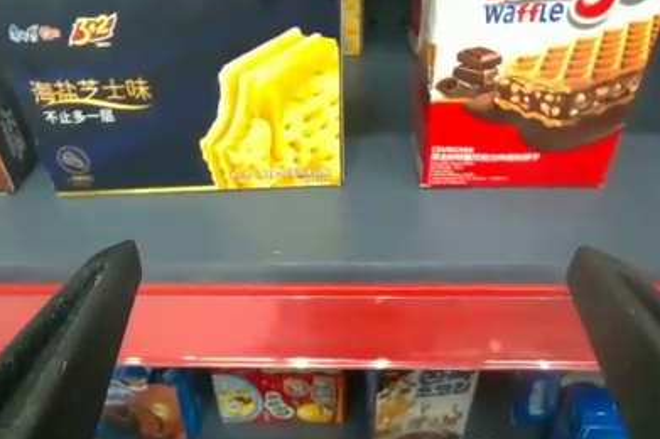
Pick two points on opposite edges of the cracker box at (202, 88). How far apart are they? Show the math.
True size ≈ 15.6 cm
Opposite edges: (14, 88), (340, 88)
Size in pixels = 340 - 14 = 326 px
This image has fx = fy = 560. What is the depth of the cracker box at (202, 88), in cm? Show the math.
Depth = focal length · true size / size in pixels = 560 · 15.6 / 326 = 26.8 cm
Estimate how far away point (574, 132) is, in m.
0.273
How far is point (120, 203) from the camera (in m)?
0.298
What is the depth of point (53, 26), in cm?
24.5
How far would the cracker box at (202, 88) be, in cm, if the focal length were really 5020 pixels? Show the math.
Depth = focal length · true size / size in pixels = 5020 · 15.6 / 326 = 240.2 cm
